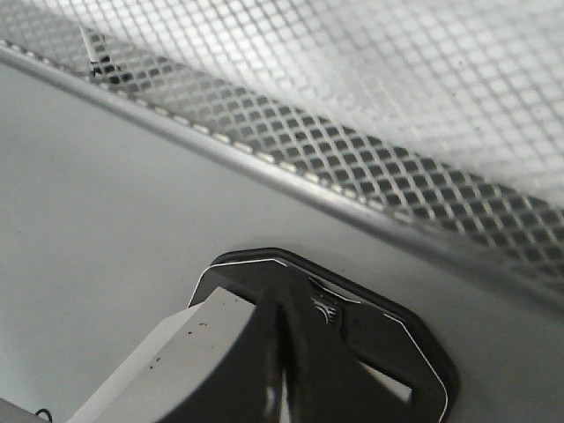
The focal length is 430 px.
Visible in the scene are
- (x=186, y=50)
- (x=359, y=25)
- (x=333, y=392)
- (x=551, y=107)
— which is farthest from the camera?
(x=186, y=50)

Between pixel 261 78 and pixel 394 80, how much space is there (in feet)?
0.199

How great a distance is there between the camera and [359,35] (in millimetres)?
189

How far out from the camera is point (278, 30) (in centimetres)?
20.1

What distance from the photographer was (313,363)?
0.251 ft

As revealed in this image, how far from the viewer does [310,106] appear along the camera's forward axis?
19.7 centimetres

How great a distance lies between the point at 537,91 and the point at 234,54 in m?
0.130

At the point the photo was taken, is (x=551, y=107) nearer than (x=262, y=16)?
Yes

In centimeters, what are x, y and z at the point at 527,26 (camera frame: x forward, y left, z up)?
(16.9, -9.6, 6.7)

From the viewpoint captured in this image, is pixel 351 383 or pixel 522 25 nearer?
pixel 351 383

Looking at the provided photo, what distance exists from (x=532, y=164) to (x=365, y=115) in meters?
0.068

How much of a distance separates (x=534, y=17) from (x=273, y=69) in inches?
4.20

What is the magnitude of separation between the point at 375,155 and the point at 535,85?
2.61 inches

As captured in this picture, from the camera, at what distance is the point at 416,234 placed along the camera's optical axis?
0.715 feet

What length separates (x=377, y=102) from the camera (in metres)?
0.186

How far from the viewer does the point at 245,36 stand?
0.676 ft

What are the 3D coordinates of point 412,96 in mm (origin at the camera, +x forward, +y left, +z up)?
(182, -56, 44)

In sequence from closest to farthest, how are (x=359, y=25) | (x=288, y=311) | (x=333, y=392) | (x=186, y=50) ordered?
(x=333, y=392), (x=288, y=311), (x=359, y=25), (x=186, y=50)

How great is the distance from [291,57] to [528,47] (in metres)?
0.096

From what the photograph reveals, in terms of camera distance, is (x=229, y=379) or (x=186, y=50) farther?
(x=186, y=50)

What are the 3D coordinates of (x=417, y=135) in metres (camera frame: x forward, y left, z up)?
(0.183, -0.058, 0.028)

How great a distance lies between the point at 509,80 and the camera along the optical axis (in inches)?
6.73

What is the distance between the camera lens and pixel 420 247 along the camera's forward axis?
8.78 inches
